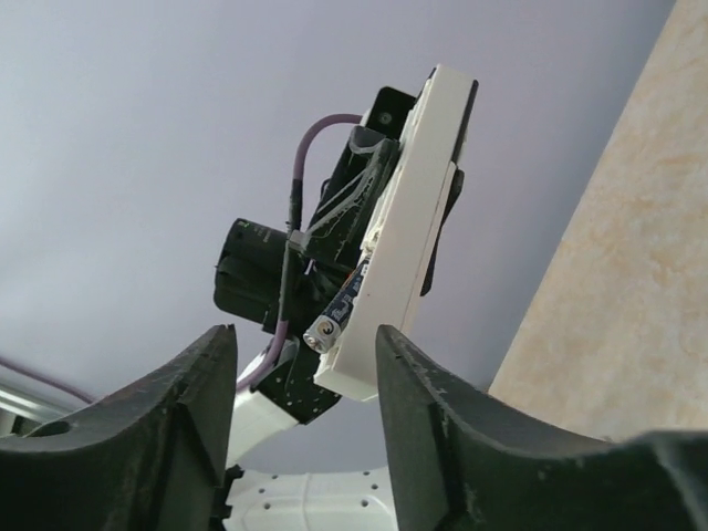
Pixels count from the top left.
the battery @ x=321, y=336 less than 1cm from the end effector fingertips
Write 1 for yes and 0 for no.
0
